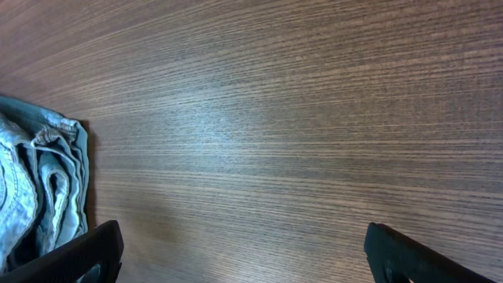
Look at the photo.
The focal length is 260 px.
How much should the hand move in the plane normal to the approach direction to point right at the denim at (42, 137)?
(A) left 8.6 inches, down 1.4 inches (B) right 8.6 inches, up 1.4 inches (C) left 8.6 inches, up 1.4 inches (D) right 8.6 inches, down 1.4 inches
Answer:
(A) left 8.6 inches, down 1.4 inches
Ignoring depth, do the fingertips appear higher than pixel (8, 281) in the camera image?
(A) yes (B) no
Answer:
(A) yes
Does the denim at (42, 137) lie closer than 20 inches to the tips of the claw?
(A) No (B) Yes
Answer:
(B) Yes
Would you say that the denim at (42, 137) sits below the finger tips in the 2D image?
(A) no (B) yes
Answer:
(A) no
